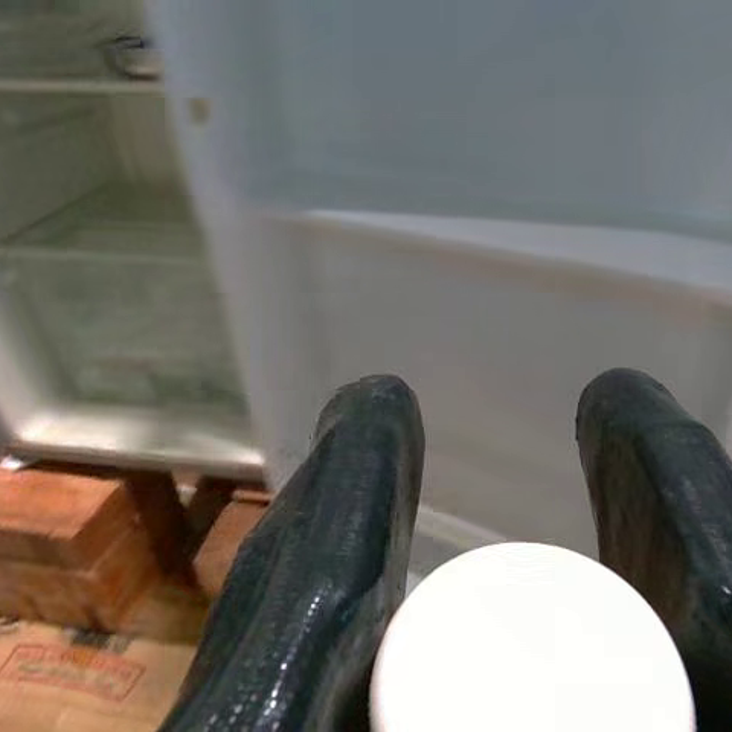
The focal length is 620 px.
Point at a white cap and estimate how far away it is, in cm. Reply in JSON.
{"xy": [523, 636], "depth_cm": 5.8}
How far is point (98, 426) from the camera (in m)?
0.800
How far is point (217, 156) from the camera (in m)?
0.388
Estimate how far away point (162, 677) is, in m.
0.769
